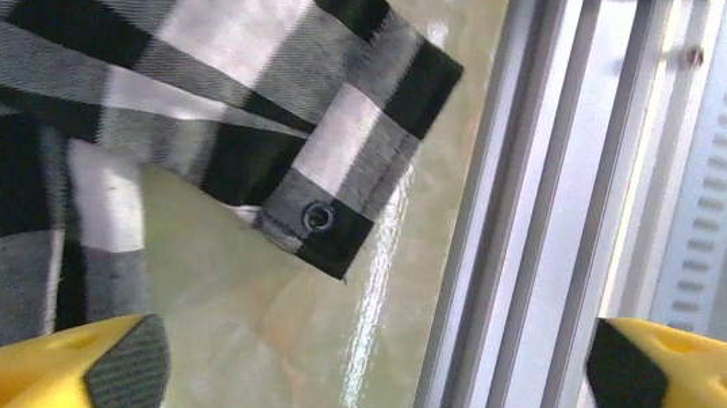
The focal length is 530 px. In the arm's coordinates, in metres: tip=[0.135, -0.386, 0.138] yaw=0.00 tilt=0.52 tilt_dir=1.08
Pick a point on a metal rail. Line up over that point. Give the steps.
Metal rail: at (546, 157)
Going straight down, the gripper lands at: (300, 204)
Gap right in the picture: about 0.114 m
Gap up in the picture: about 0.016 m
Picture right, in the arm's axes = (cos(yaw), sin(yaw)) = (cos(0.00), sin(0.00)) = (1.000, 0.000)
Picture up, in the arm's axes = (-sin(yaw), cos(yaw)) = (0.000, 1.000)
Move = gap right * picture right + gap up * picture up = 0.114 * (1.000, 0.000) + 0.016 * (0.000, 1.000) = (0.114, 0.016) m
New position = tip + move = (0.135, -0.386) + (0.114, 0.016) = (0.249, -0.370) m
Distance to move = sqrt(0.114^2 + 0.016^2) = 0.115 m
Lined up before moving (within 0.02 m)? 0.115 >= 0.02, so no
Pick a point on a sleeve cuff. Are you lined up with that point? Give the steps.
Sleeve cuff: at (343, 173)
Going straight down, the gripper lands at: (300, 204)
Gap right in the picture: about 0.018 m
Gap up in the picture: about 0.011 m
Picture right, in the arm's axes = (cos(yaw), sin(yaw)) = (cos(0.00), sin(0.00)) = (1.000, 0.000)
Picture up, in the arm's axes = (-sin(yaw), cos(yaw)) = (0.000, 1.000)
Move = gap right * picture right + gap up * picture up = 0.018 * (1.000, 0.000) + 0.011 * (0.000, 1.000) = (0.018, 0.011) m
New position = tip + move = (0.135, -0.386) + (0.018, 0.011) = (0.153, -0.375) m
Distance to move = sqrt(0.018^2 + 0.011^2) = 0.021 m
Lined up (within 0.02 m)? 0.021 >= 0.02, so no
